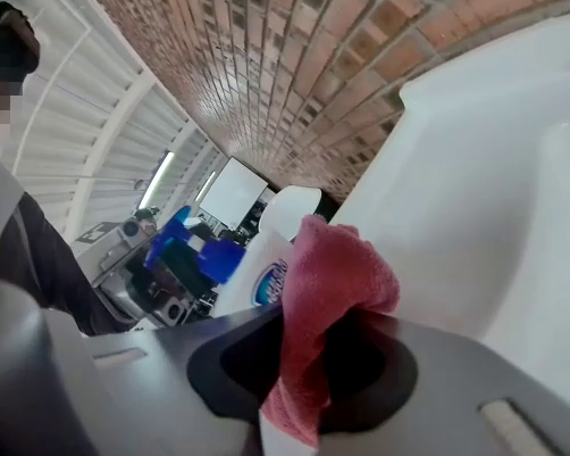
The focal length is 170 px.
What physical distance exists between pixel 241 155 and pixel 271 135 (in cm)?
186.5

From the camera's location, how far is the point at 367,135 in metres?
0.434

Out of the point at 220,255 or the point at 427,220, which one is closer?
the point at 220,255

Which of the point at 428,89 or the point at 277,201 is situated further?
the point at 277,201

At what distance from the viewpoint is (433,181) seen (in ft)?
0.471

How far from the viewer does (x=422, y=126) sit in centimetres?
18.1

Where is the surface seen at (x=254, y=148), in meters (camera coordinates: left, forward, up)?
(0.309, 1.605, 0.784)

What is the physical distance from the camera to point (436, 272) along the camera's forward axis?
10.6cm

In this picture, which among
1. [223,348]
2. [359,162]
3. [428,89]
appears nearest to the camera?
[223,348]

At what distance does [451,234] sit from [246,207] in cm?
353.0

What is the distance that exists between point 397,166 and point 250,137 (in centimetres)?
136.9

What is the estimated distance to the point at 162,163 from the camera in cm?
261.8

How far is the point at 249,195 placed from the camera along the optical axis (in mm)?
3408

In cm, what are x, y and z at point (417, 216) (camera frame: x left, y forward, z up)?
(-13.5, 14.6, 1.1)

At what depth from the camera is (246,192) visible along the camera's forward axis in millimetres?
3387

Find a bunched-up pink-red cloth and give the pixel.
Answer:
(328, 298)

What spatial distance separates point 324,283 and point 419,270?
0.343ft

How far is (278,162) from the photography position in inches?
58.51
